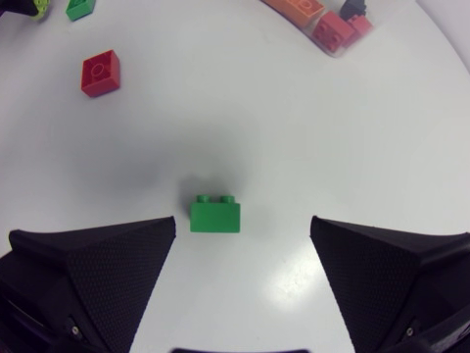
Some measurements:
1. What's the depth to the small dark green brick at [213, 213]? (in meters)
About 0.136 m from the camera.
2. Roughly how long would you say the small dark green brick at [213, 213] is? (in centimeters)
3.2 cm or so.
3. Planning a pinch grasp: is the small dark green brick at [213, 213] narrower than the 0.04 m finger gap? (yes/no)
Yes
